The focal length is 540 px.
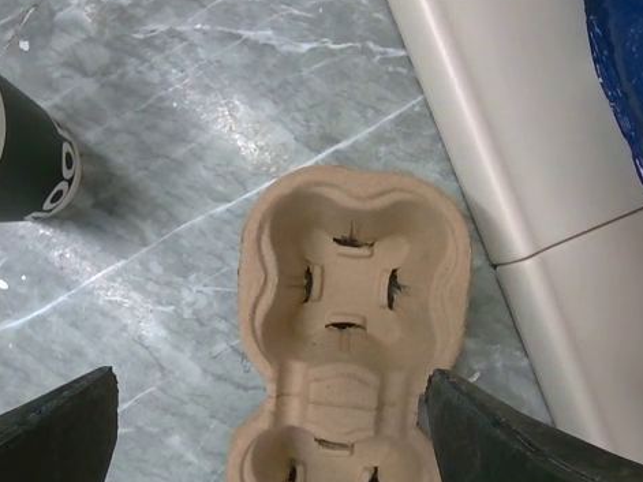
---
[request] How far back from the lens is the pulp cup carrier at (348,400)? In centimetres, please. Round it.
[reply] 25 cm
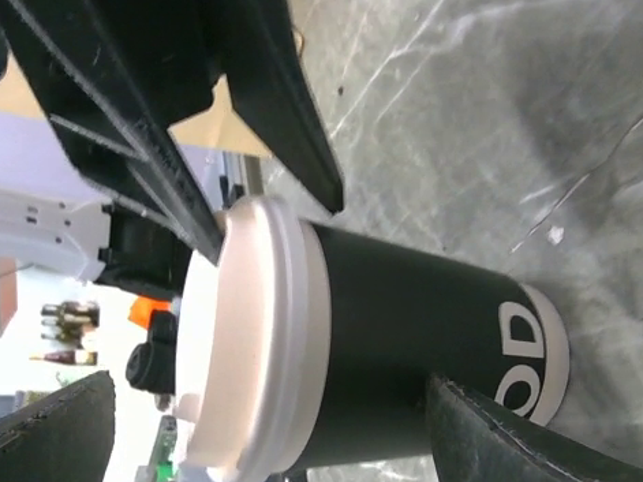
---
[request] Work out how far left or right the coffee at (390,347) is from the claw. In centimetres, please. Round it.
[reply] 3 cm right
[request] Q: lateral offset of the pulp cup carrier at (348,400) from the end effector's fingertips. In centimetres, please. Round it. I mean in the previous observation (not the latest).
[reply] 3 cm right
